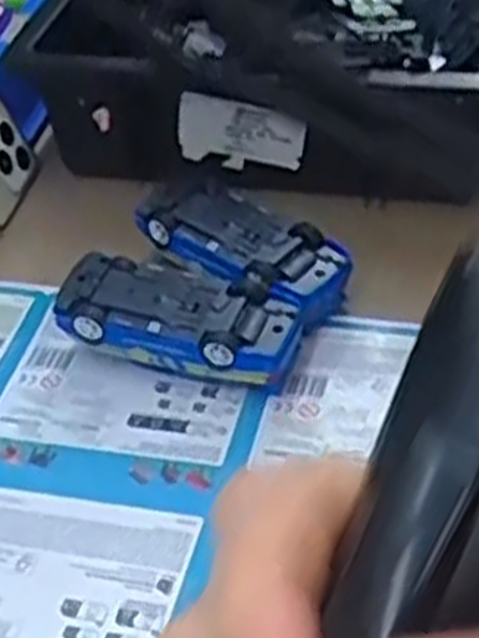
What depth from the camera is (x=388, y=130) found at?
64.2 cm

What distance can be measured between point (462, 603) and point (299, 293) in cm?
41.0

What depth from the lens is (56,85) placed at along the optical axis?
2.243ft

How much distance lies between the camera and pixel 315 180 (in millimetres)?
694

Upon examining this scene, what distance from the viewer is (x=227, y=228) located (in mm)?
608

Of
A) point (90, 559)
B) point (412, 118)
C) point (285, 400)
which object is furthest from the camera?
point (412, 118)

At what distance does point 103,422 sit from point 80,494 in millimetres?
50

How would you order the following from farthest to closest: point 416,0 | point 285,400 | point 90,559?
point 416,0, point 285,400, point 90,559

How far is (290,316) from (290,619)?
15.76 inches

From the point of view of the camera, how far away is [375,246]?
0.726m

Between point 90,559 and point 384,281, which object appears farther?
point 384,281

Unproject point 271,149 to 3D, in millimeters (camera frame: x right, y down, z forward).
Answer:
(20, -108, 682)

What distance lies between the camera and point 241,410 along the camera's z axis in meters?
0.552

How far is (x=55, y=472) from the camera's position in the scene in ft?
1.759

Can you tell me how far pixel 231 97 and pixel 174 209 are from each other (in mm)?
87

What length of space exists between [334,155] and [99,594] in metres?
0.327

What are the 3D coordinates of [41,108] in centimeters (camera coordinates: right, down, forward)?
(-13.3, -14.1, 72.0)

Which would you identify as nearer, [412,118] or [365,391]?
[365,391]

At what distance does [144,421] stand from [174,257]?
11.2 cm

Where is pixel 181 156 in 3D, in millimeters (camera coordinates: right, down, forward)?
(-39, -108, 708)

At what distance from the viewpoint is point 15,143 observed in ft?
2.378

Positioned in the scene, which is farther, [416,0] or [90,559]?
[416,0]

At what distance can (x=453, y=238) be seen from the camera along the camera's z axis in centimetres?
70.9
